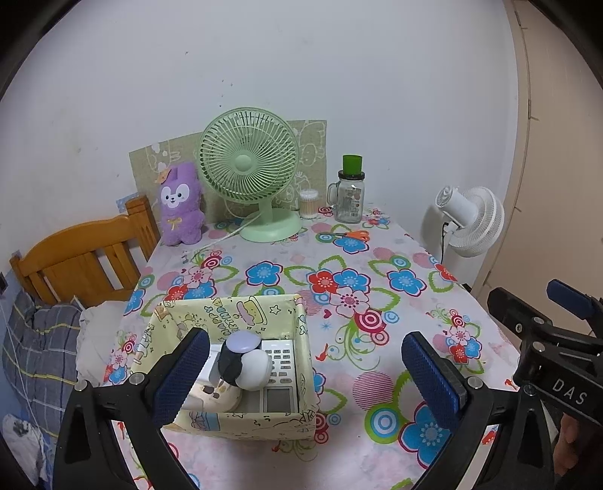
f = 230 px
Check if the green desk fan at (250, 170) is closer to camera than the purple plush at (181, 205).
yes
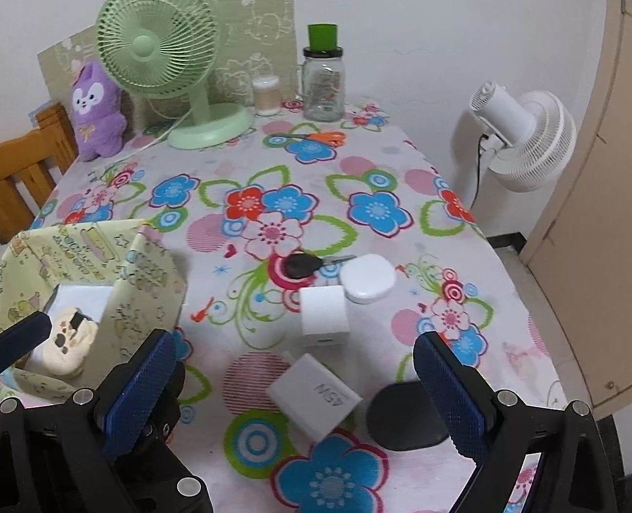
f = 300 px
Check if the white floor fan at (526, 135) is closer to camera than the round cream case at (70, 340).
no
